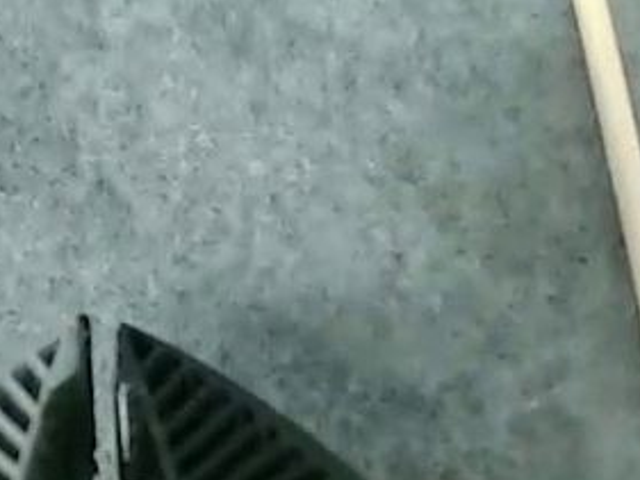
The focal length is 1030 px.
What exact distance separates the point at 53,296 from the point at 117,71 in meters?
0.04

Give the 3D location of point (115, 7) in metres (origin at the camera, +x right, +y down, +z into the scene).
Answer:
(-0.034, -0.039, 0.169)

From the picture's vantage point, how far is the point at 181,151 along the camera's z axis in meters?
0.17

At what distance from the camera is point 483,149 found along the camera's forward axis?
6.95 inches

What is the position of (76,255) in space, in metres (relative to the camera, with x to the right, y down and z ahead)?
(-0.039, 0.003, 0.161)

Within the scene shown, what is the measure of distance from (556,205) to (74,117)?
8.1cm

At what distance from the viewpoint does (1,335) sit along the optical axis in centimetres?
15.7

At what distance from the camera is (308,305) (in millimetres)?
167

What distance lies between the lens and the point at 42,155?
0.16 metres

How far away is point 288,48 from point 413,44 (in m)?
0.02

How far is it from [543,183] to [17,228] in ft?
0.29

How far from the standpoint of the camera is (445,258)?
172 millimetres

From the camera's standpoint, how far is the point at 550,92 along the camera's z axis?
7.11 inches

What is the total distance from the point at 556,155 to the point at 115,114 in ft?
0.24

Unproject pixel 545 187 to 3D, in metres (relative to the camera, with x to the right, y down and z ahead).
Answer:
(0.037, -0.009, 0.177)

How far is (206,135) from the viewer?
16.8 cm

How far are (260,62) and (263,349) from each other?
0.05 metres

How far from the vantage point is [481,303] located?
0.564 ft
